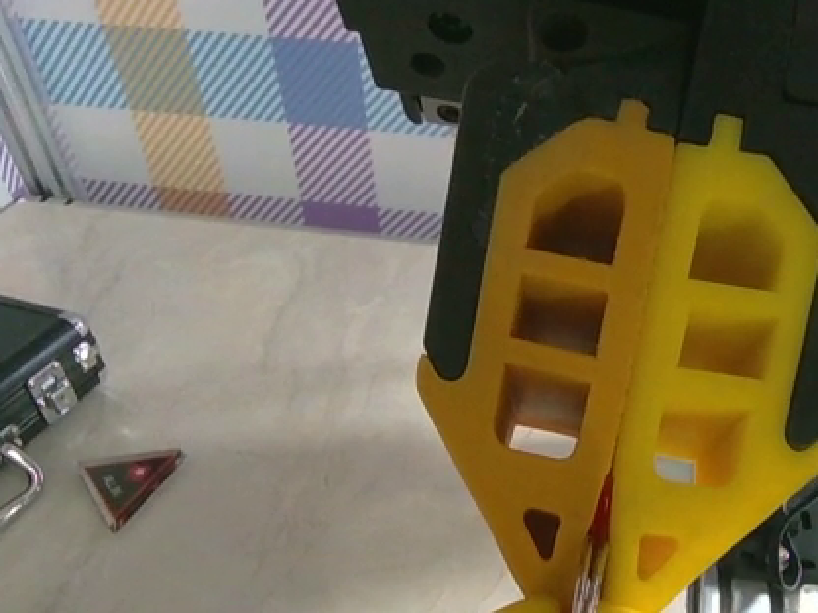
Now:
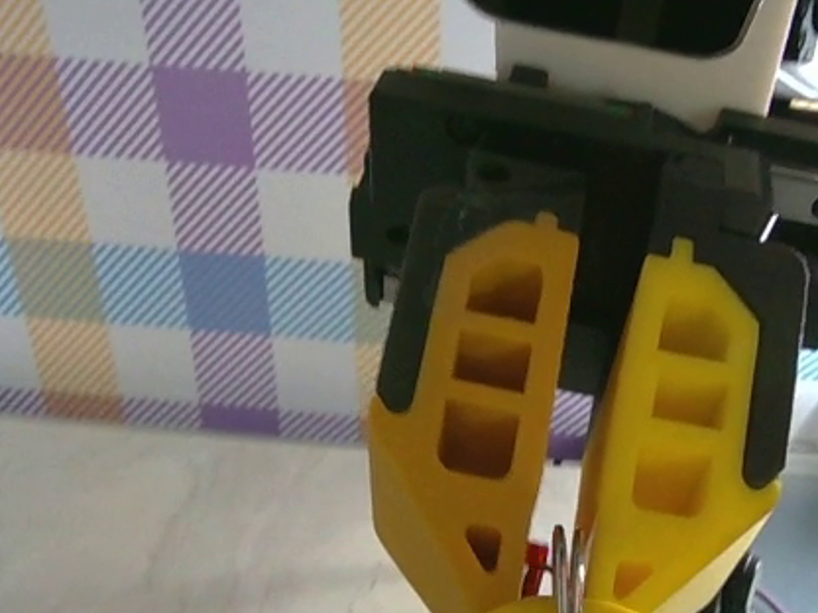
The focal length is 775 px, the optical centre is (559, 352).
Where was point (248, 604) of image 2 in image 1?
[357, 388]
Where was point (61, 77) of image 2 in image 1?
out of view
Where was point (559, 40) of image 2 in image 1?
out of view
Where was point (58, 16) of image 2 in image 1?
out of view
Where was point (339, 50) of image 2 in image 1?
out of view
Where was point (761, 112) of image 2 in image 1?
moved
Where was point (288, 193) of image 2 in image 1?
out of view
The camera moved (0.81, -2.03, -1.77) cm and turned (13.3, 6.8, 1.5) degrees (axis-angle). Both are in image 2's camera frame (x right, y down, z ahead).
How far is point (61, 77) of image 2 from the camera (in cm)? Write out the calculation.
In image 1: out of view, so can't triangulate
Depth ≈ 70.1 cm
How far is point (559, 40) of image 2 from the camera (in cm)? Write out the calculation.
In image 1: out of view, so can't triangulate
Depth ≈ 14.0 cm
